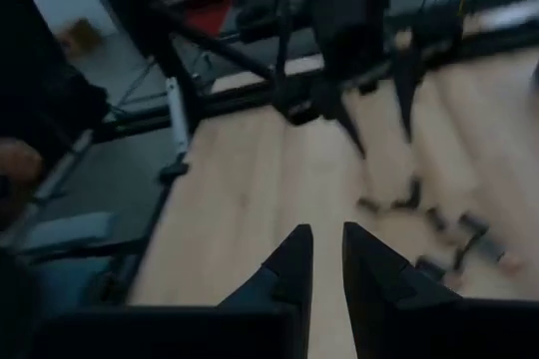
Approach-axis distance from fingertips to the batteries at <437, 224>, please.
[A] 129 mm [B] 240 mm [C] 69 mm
B
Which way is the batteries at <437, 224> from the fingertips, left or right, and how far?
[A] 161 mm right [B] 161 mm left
A
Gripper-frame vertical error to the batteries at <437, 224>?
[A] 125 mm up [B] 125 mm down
B
